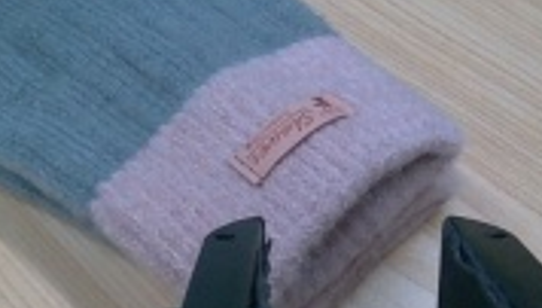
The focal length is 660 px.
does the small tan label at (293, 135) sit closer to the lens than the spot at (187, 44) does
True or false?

True

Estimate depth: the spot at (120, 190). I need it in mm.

I'd say 157 millimetres.

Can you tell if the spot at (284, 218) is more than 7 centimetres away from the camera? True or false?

True

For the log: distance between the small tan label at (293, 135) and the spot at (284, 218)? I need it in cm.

Around 2.1 centimetres, point to point.

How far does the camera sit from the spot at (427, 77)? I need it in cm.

21.9 centimetres, roughly.

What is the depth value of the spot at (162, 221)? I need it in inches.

That's 5.9 inches.

